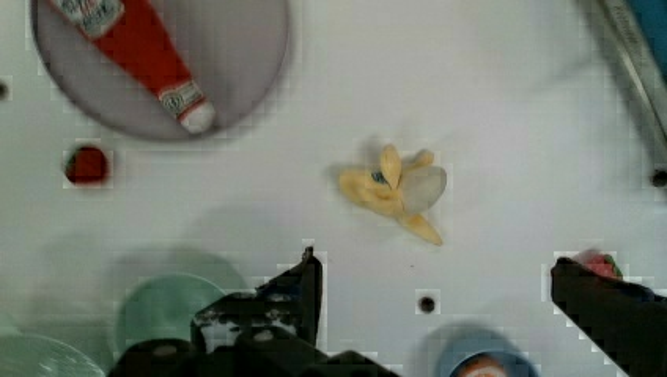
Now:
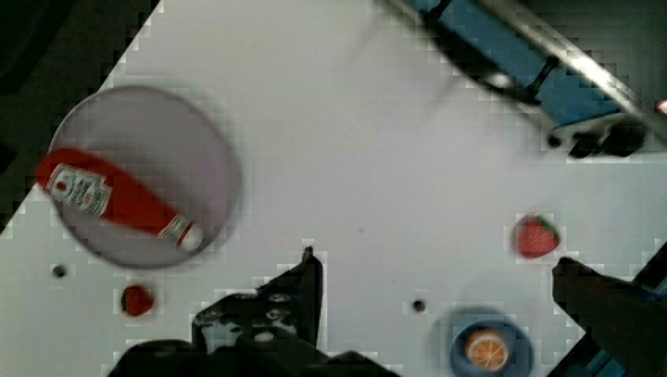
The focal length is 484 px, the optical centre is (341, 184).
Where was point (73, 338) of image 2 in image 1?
out of view
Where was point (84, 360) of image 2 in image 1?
out of view
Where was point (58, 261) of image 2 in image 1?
out of view
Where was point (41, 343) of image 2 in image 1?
out of view
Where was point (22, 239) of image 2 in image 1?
out of view
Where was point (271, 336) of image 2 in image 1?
on the gripper
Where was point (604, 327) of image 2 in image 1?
on the gripper
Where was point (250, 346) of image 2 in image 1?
on the gripper
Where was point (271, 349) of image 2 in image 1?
on the gripper
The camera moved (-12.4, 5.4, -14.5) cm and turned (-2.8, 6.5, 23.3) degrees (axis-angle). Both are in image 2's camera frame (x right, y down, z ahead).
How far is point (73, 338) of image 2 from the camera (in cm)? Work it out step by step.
In image 1: out of view, so can't triangulate
Depth ≈ 61.6 cm
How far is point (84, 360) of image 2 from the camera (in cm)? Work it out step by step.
In image 1: out of view, so can't triangulate
Depth ≈ 61.6 cm
